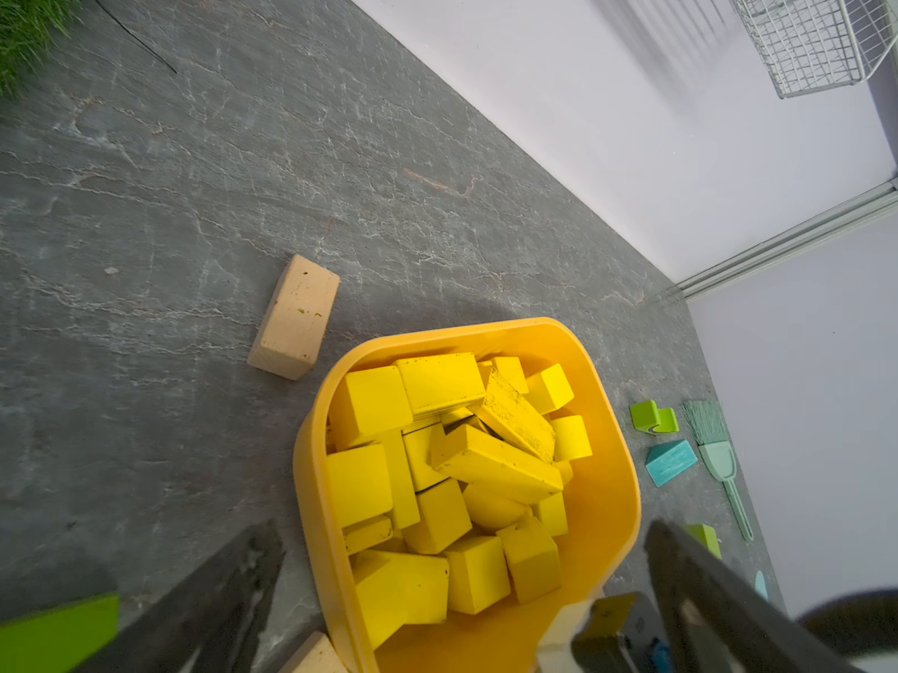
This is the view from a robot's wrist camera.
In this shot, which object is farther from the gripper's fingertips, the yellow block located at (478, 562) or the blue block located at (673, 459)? the blue block
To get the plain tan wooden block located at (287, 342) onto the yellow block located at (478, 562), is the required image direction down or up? down
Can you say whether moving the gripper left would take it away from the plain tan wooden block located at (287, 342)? no
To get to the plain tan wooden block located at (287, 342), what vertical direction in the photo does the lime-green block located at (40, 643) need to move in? up
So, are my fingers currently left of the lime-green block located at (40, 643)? no
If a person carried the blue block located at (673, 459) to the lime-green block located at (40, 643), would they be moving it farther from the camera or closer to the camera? closer
